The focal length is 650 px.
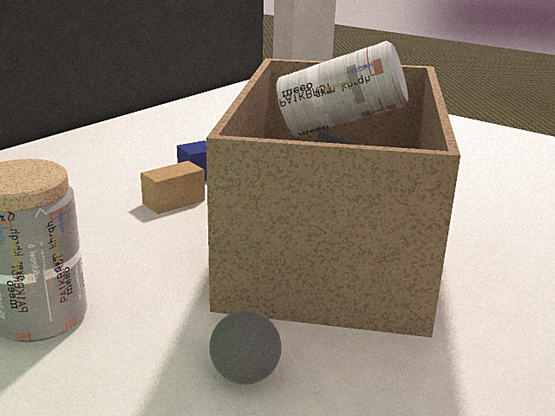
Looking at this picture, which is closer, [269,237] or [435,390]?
[435,390]

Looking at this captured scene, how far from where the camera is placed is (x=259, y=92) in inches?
28.33

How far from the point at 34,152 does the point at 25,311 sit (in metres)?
0.486

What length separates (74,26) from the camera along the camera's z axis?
1020 mm

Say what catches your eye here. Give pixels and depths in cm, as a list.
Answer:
- can [342,90]: 62.9 cm
- box [173,186]: 77.8 cm
- jar [26,248]: 50.4 cm
- ball [244,347]: 47.8 cm

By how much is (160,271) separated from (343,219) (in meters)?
0.220

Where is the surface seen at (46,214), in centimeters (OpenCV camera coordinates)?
(-18.3, 0.5, 50.3)

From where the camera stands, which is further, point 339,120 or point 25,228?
point 339,120

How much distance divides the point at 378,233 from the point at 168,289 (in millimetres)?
218

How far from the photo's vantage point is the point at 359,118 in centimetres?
65.3

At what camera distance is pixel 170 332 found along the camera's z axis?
56.7cm

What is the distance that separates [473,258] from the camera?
0.702 m

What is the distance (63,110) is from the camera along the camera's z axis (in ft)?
3.441

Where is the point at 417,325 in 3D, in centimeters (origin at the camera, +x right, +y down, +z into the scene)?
(12.2, 10.2, 57.0)

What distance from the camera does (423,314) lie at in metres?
0.564

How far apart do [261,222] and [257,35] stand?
916 millimetres

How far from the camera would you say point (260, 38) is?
1.392 m

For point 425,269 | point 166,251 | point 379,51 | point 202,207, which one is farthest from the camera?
point 202,207
